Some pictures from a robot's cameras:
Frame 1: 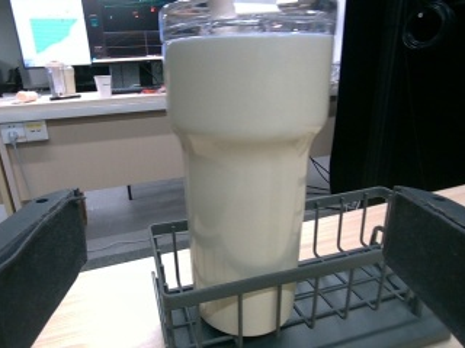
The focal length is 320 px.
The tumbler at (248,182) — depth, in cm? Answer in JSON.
{"estimate_cm": 17.5}
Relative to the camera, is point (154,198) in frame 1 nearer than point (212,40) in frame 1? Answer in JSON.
{"estimate": false}
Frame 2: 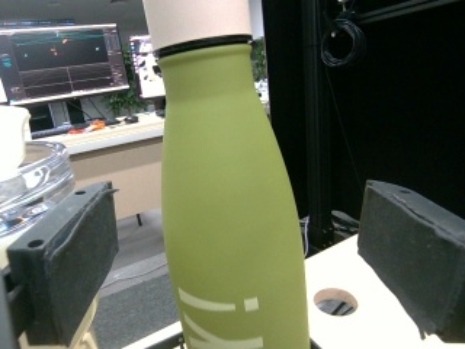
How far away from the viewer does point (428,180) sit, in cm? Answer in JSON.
{"estimate_cm": 115.1}
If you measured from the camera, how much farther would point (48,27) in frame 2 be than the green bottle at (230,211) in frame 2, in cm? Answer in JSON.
{"estimate_cm": 136.3}
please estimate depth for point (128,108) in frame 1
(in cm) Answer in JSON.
{"estimate_cm": 137.3}
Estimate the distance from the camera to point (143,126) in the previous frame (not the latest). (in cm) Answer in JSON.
{"estimate_cm": 146.1}
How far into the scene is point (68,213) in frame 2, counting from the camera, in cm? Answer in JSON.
{"estimate_cm": 7.8}
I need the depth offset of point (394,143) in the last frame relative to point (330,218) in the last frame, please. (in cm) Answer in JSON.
{"estimate_cm": -28.7}
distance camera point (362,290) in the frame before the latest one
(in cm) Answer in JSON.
{"estimate_cm": 29.4}
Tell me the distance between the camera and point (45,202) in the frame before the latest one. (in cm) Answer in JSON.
{"estimate_cm": 7.8}
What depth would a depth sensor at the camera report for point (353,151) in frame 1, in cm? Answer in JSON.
{"estimate_cm": 151.6}
